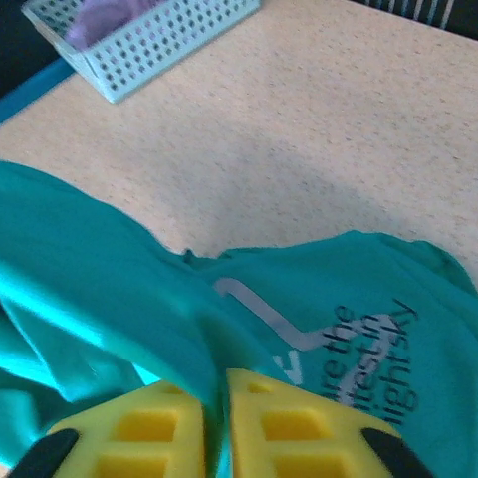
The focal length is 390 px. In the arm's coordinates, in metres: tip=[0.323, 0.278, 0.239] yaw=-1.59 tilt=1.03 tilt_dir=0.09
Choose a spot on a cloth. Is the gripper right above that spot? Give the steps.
Cloth: pixel (47, 306)
Where the gripper would land: (217, 387)
Offset right in the picture ≈ -0.028 m
Offset up in the picture ≈ 0.009 m
Picture right, in the arm's axes = (cos(yaw), sin(yaw)) = (cos(-1.59), sin(-1.59)) = (-0.019, -1.000)
Picture up, in the arm's axes = (-sin(yaw), cos(yaw)) = (1.000, -0.019)
Move = offset right × picture right + offset up × picture up = -0.028 × (-0.019, -1.000) + 0.009 × (1.000, -0.019) = (0.010, 0.028) m
New position = tip + move = (0.323, 0.278) + (0.010, 0.028) = (0.333, 0.306) m
Distance to move = √(0.010² + 0.028²) = 0.030 m
Lined up (within 0.02 m)? 0.030 ≥ 0.02, so no
